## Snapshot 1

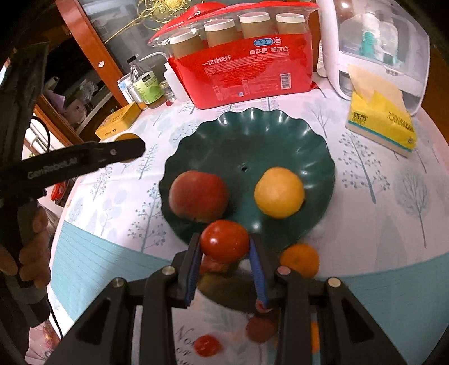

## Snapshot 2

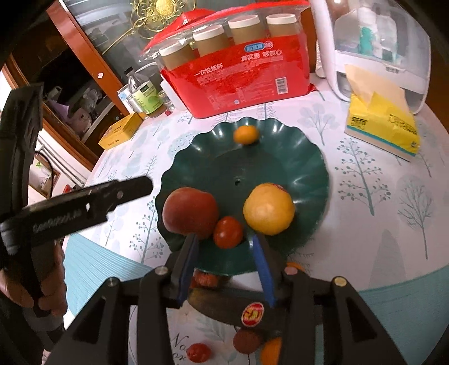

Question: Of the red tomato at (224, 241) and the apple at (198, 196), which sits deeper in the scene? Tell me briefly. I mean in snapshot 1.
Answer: Looks like the apple.

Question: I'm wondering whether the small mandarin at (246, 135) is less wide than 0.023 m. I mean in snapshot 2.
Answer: no

